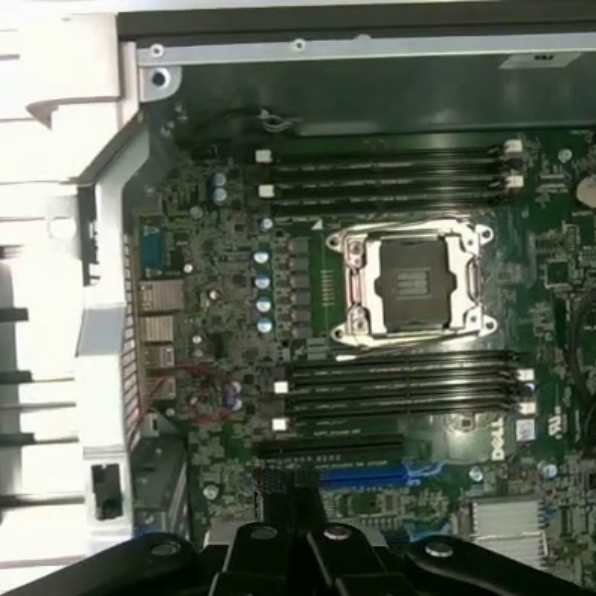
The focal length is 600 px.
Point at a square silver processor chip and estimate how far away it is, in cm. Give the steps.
Pixel: (411, 289)
Endpoints: (345, 286), (478, 280)
Size in the image = √((478 - 345)² + (286 - 280)²) = 133 px
True size ≈ 8.1 cm
Distance = focal length × true size / size in the image = 600 × 8.1 / 133 = 36.5 cm
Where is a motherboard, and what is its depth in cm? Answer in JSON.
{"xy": [351, 301], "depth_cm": 35.8}
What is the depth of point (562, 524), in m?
0.371
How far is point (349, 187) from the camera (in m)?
0.357
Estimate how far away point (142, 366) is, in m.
0.329
